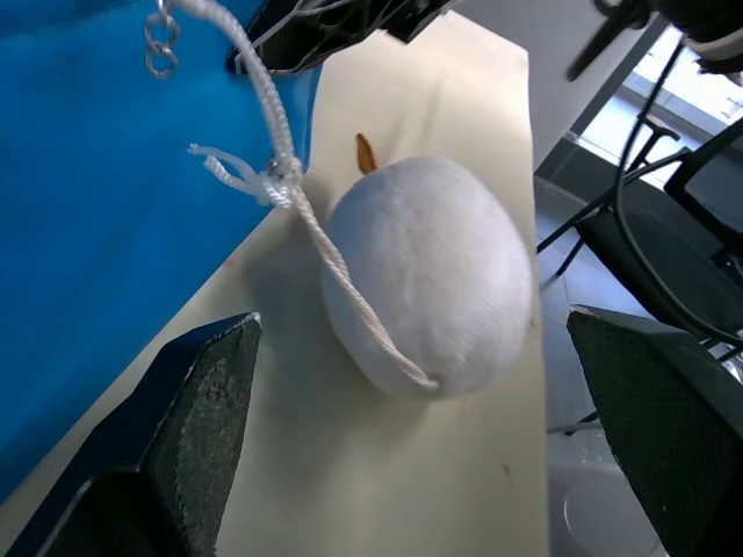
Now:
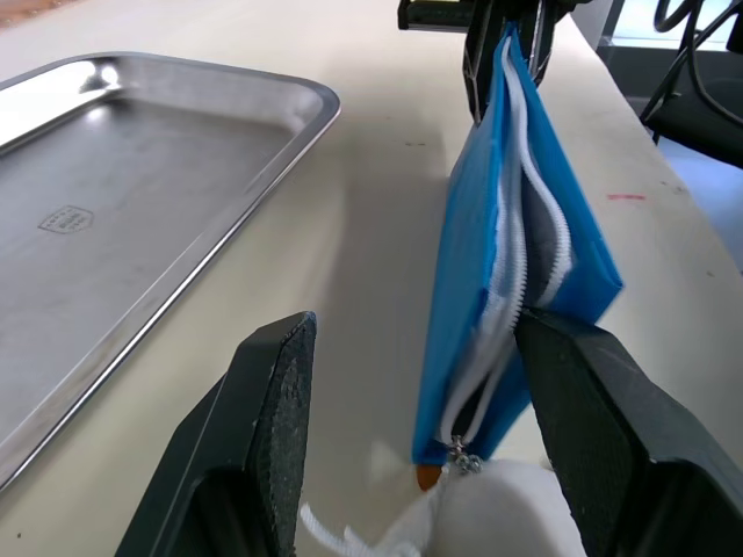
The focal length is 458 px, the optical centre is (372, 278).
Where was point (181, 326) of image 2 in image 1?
out of view
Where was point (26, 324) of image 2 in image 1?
out of view
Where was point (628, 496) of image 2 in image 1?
on the gripper
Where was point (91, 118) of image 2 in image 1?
out of view
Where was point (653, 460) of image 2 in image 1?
on the gripper
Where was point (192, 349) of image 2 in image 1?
out of view
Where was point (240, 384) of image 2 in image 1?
on the gripper
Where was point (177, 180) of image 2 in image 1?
out of view
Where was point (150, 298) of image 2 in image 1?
out of view
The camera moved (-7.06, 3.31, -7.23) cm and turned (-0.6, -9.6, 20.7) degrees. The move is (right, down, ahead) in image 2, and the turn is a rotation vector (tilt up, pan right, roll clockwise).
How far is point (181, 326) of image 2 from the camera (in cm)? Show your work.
Same point in image 1: out of view, so can't triangulate
Estimated depth ~ 17.8 cm
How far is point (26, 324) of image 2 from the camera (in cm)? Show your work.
Same point in image 1: out of view, so can't triangulate
Estimated depth ~ 18.2 cm
